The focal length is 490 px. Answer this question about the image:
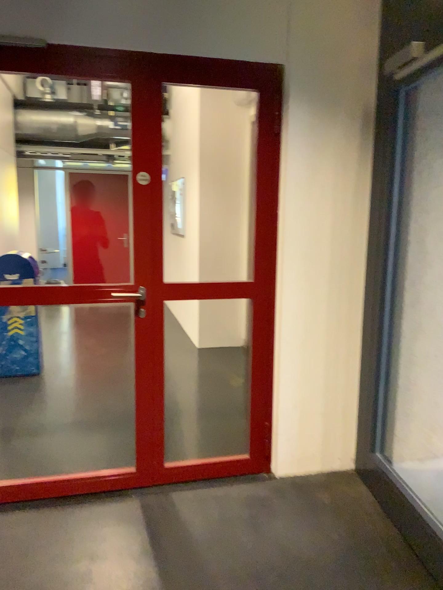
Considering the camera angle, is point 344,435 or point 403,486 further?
point 344,435

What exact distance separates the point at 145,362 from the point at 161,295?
35 centimetres

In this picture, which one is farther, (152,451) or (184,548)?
(152,451)

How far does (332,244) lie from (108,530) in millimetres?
1775

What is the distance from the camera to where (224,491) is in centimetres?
258

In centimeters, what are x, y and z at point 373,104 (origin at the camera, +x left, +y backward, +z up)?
(-76, -247, 96)

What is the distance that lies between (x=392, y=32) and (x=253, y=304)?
4.75ft

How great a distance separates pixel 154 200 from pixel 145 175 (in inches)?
5.0

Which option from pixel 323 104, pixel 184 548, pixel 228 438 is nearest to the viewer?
pixel 184 548

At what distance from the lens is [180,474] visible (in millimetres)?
2639

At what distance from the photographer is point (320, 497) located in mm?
2553

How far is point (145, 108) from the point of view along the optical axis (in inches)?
91.7

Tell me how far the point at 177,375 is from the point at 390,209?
222 cm

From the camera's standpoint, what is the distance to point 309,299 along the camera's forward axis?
104 inches

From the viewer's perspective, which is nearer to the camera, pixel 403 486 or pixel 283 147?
pixel 403 486

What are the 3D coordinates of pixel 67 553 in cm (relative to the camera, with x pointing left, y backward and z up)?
(66, -209, -111)

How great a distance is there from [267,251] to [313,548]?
1423 millimetres

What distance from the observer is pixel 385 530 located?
2.29 meters

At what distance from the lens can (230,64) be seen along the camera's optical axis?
2.38 meters

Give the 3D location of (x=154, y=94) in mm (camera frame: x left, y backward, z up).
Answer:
(322, -2330, 943)

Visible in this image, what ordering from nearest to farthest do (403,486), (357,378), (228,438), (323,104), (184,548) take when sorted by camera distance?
(184,548), (403,486), (323,104), (357,378), (228,438)

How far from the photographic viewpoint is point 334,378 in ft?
9.00

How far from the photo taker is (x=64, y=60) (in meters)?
2.20
